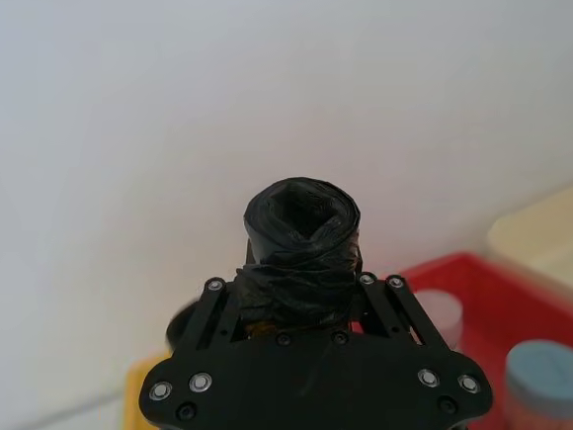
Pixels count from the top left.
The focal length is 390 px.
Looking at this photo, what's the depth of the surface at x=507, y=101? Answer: Approximately 45.4 centimetres.
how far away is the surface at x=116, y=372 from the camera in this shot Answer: Approximately 40.7 centimetres.
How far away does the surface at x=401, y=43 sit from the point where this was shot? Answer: Approximately 38.1 centimetres.
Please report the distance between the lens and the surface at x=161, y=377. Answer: Approximately 11.0 centimetres.
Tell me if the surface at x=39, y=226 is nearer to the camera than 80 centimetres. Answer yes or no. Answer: Yes.
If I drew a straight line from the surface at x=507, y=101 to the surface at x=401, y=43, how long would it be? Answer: Approximately 16.9 centimetres.
